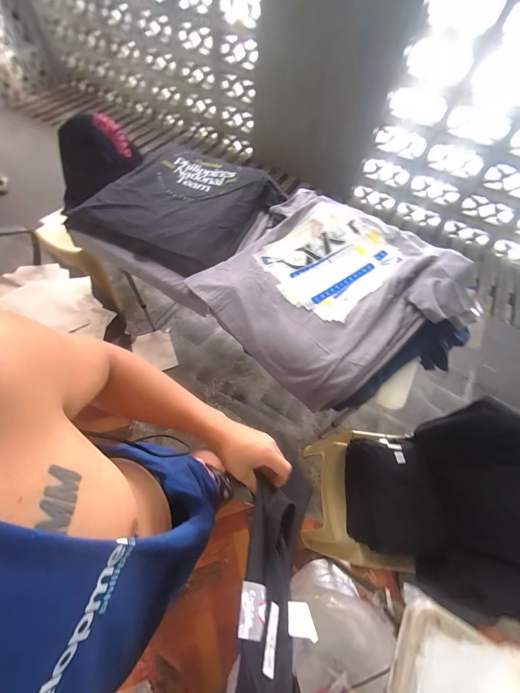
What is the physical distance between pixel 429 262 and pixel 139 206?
103.8cm

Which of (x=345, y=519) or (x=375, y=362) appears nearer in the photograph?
(x=375, y=362)

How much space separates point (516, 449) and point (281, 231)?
94.4 cm

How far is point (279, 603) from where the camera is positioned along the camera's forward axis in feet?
0.95

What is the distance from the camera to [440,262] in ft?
2.62

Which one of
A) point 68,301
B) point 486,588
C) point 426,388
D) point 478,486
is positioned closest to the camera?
point 486,588

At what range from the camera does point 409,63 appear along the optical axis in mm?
1841

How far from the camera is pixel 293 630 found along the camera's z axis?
0.893ft

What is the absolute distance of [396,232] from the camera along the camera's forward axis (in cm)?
95.7

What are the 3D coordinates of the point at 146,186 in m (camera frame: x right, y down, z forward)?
(-0.454, -0.645, 1.066)

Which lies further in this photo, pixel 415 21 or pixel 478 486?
pixel 415 21

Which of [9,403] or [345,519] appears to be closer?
[9,403]

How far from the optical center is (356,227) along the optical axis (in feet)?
3.10

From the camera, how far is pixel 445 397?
153.0cm

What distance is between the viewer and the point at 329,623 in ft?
2.57

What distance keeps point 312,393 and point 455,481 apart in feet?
1.74

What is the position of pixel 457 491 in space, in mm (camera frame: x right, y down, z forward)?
(585, 427, 795)

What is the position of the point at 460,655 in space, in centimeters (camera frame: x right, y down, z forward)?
(35.8, 54.9, 48.1)

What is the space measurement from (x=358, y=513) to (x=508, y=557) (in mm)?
353

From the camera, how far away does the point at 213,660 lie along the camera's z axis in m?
0.99

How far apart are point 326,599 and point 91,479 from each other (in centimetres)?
87.8

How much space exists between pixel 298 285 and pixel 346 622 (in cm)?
99.4

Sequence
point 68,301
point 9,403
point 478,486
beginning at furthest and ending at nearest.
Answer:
1. point 68,301
2. point 478,486
3. point 9,403
